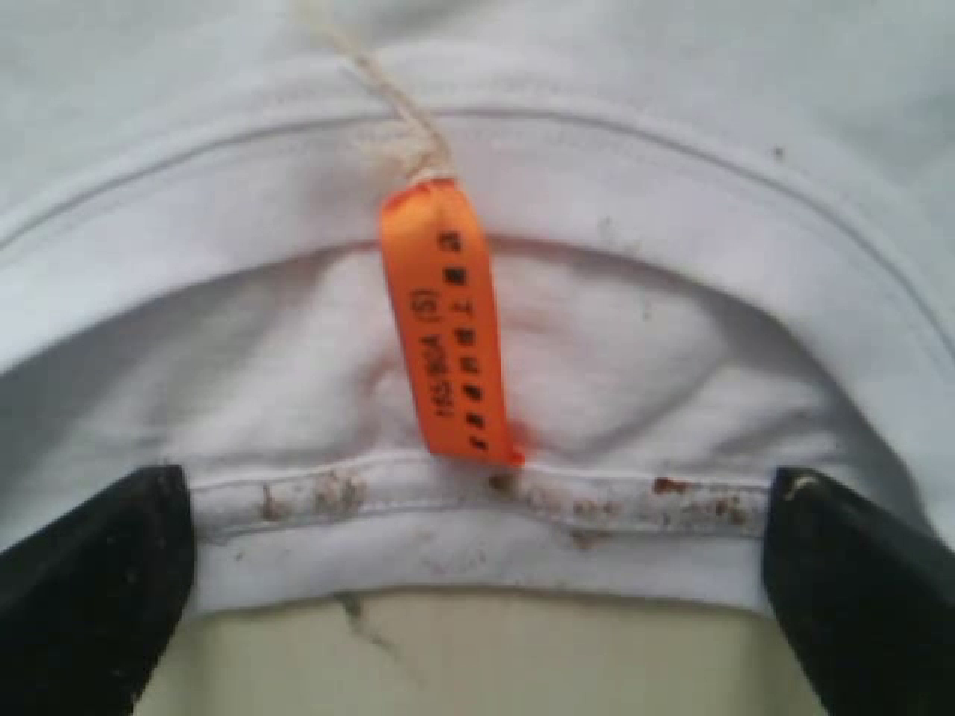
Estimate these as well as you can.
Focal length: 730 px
- Am I supposed to move up or down in my camera frame to point at the orange neck tag located at (445,322)?
- Up.
- If I wanted my jaws lined up with the orange neck tag located at (445,322), how far would I slide sideways? Use centimetres.
- 0.5 centimeters to the left.
